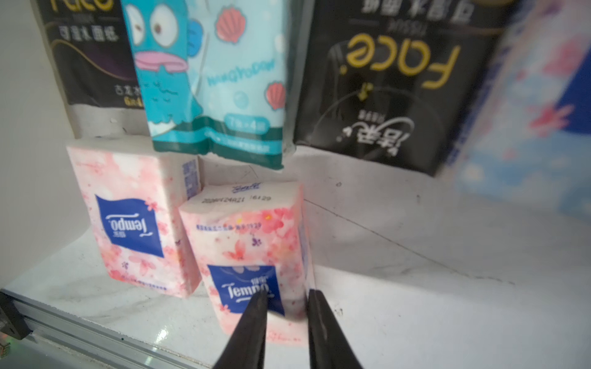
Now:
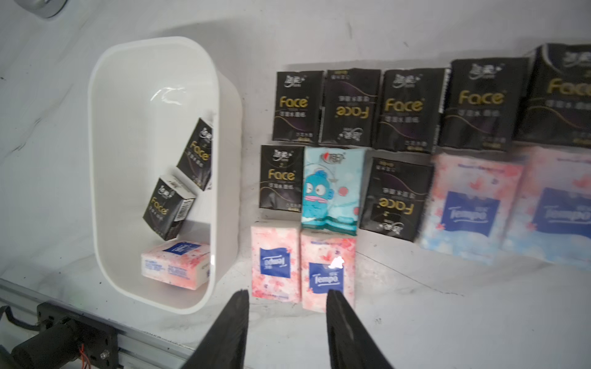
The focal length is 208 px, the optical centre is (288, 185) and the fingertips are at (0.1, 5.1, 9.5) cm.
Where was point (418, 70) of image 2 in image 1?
out of view
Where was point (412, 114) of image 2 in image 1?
out of view
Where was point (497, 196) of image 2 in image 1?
out of view
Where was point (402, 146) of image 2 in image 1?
out of view
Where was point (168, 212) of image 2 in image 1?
out of view
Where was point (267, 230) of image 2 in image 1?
[96, 157]
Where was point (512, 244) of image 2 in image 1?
out of view
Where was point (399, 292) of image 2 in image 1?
[380, 272]
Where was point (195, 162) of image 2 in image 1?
out of view
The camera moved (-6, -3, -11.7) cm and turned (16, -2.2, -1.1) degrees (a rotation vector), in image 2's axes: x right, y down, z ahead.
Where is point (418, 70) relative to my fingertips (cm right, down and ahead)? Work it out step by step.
Same point in image 1: out of view, so can't triangulate
Depth by eye ≈ 16.2 cm
Right of the camera ≈ 10.3 cm
Down from the camera ≈ -8.4 cm
From the fingertips = (right, down, depth) − fingertips = (10.3, -8.4, 16.2) − (0.1, 5.1, 9.5) = (10.2, -13.5, 6.7) cm
Between the fingers? no
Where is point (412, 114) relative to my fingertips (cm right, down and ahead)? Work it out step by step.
Same point in image 1: out of view, so can't triangulate
Depth by eye ≈ 16.5 cm
Right of the camera ≈ 9.9 cm
Down from the camera ≈ -5.3 cm
From the fingertips = (right, down, depth) − fingertips = (9.9, -5.3, 16.5) − (0.1, 5.1, 9.5) = (9.8, -10.4, 7.0) cm
Between the fingers? no
